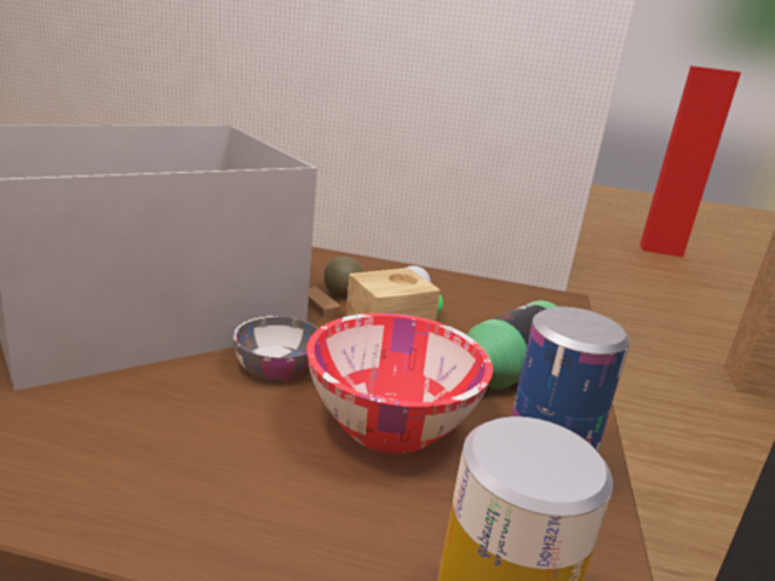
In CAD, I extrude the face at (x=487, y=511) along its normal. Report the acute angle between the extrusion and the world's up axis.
About 90°.
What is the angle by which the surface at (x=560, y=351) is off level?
About 89°.
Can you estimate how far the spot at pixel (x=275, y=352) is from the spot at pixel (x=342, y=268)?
About 15.5 centimeters.
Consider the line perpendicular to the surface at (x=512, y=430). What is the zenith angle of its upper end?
About 0°.
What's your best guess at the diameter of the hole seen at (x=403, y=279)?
About 3.0 centimeters.
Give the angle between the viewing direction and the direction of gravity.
About 67°.
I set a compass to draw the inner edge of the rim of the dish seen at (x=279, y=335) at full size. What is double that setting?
About 7.6 centimeters.
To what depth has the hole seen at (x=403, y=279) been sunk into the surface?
About 0.9 centimeters.
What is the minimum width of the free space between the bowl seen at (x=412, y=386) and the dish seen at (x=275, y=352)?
About 2.5 centimeters.
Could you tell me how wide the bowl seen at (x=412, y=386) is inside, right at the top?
About 13.2 centimeters.
